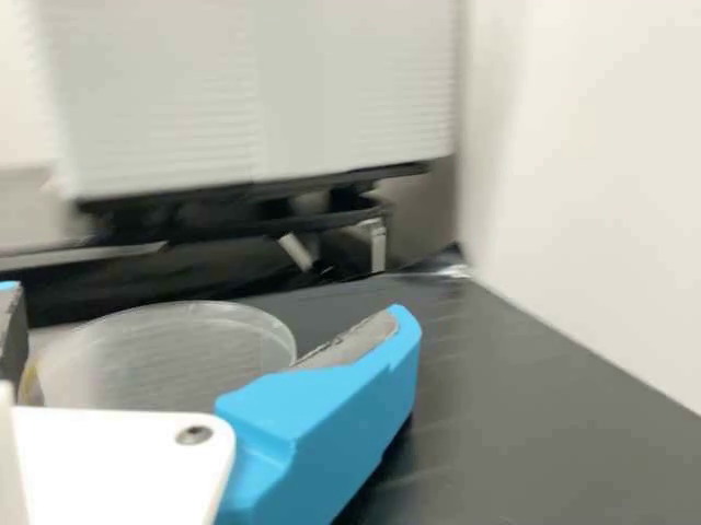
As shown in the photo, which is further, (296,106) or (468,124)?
(468,124)

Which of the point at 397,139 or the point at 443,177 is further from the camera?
the point at 443,177

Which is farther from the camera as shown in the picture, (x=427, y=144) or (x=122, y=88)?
(x=427, y=144)

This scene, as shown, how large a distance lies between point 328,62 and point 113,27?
0.447 ft

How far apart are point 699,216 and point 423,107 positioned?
204 mm

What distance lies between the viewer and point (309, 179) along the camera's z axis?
15.07 inches

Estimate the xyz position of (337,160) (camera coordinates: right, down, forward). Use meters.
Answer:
(-0.009, -0.078, 0.377)

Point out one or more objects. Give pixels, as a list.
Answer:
- round dish (175,356)

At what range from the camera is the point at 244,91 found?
332 mm

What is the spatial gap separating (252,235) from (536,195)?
22.4 cm

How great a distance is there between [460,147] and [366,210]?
96 mm

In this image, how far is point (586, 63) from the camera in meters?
0.317

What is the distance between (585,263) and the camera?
32.9cm

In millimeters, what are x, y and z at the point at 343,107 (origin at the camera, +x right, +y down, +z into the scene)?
(-5, -113, 363)

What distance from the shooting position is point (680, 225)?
0.259 metres

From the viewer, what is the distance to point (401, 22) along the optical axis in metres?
0.358

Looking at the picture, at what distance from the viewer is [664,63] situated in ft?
0.855

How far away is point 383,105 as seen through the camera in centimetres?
37.3
